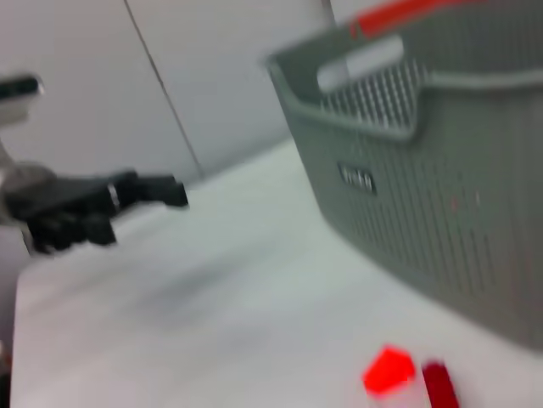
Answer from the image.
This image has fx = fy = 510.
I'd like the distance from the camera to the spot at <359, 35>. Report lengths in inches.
Approx. 22.3 inches.

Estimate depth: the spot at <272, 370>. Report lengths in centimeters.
Approx. 41.0 centimeters.

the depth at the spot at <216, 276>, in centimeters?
Approx. 56.8 centimeters.

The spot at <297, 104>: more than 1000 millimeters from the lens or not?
Nope.

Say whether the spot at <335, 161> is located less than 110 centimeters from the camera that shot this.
Yep.

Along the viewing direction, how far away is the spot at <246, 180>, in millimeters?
Approx. 788 millimeters.

